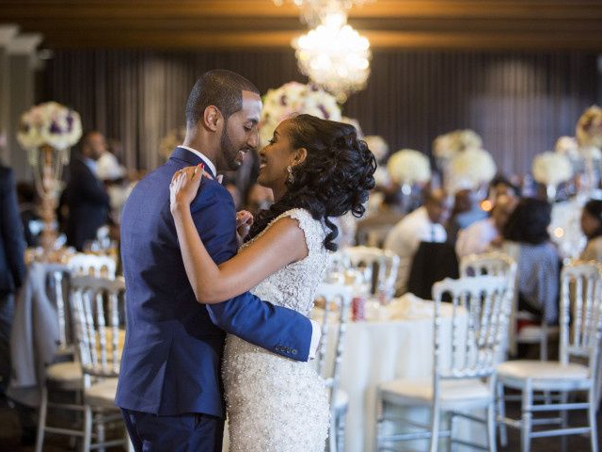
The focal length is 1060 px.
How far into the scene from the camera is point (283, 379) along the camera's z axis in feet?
7.91

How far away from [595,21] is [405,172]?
340cm

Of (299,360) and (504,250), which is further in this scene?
(504,250)

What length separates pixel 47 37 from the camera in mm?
15976

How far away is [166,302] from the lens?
2.29m

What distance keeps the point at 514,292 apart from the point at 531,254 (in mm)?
302

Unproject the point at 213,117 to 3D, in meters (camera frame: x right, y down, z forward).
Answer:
(-0.19, -0.24, 2.34)

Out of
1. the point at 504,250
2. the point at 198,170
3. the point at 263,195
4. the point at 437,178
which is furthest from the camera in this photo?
the point at 437,178

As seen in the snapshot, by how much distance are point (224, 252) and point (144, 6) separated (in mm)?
11049

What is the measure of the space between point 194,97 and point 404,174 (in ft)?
35.5

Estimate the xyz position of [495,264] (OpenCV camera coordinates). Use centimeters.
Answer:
(108, 21, 590)

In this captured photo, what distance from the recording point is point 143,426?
2309 millimetres

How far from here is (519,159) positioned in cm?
1829

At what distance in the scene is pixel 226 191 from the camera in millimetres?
2278

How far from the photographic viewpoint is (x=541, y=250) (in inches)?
275

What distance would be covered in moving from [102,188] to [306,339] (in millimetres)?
7039

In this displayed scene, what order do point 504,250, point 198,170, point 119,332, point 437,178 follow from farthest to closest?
point 437,178 > point 504,250 > point 119,332 > point 198,170

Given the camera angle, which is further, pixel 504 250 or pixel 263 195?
pixel 263 195

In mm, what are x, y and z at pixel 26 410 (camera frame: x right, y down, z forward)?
(-1465, 982, 5663)

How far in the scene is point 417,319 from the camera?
16.3ft

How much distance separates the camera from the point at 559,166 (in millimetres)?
11206

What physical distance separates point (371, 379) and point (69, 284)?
1675 millimetres

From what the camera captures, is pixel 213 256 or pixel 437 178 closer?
pixel 213 256
